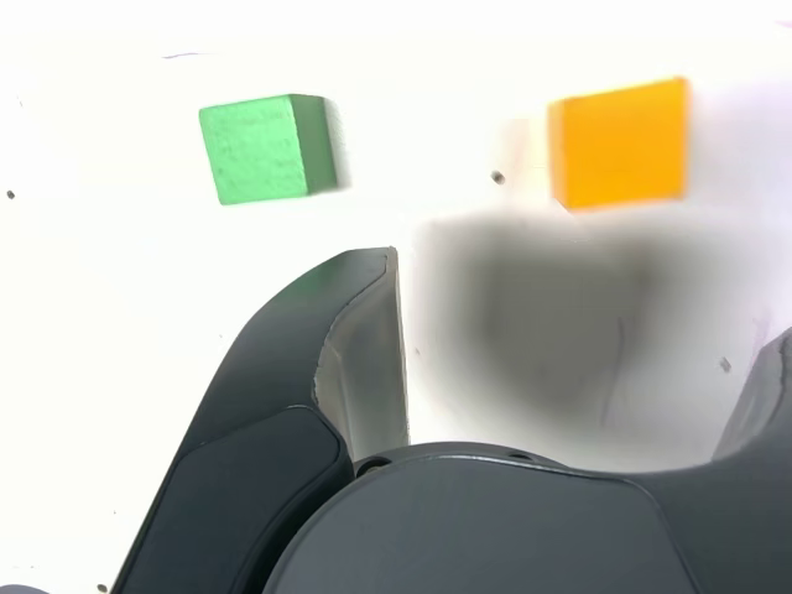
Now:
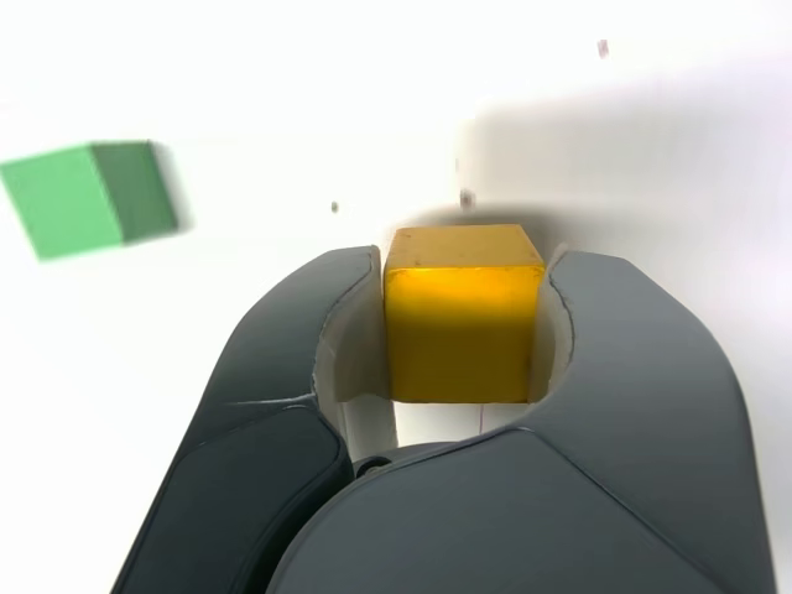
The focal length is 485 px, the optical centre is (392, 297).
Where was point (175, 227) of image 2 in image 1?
[336, 183]
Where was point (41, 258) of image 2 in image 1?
[224, 201]
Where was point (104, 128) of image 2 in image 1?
[280, 82]
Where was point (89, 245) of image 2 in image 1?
[273, 193]
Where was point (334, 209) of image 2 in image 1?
[497, 179]
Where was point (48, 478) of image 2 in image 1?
[170, 413]
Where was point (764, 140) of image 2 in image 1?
out of view
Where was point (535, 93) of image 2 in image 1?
[722, 78]
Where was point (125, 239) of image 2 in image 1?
[308, 192]
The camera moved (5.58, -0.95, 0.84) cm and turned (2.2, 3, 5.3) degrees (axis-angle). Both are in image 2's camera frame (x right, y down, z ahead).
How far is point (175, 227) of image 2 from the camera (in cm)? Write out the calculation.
Same point in image 1: (336, 183)
Lens distortion: small
Without the rotation = (336, 183) rotated by (-2.2, -3, -5.3) degrees = (301, 208)
Disparity in x = 301 − 175 = 126 px
Pixels from centre = 301 − 392 = -91 px
Depth = (focal length × move right − pixels from centre × move ahead) / disparity = (485 × 5.58 − (-91) × 0.84) / 126 = (2706.3 − (-76.44)) / 126 = 2782.74 / 126 = 22.1 cm
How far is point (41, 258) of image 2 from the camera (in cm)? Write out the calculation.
Same point in image 1: (224, 201)
Lens distortion: small
Without the rotation = (224, 201) rotated by (-2.2, -3, -5.3) degrees = (189, 236)
Disparity in x = 189 − 41 = 148 px
Pixels from centre = 189 − 392 = -203 px
Depth = (focal length × move right − pixels from centre × move ahead) / disparity = (485 × 5.58 − (-203) × 0.84) / 148 = (2706.3 − (-170.52)) / 148 = 2876.82 / 148 = 19.4 cm
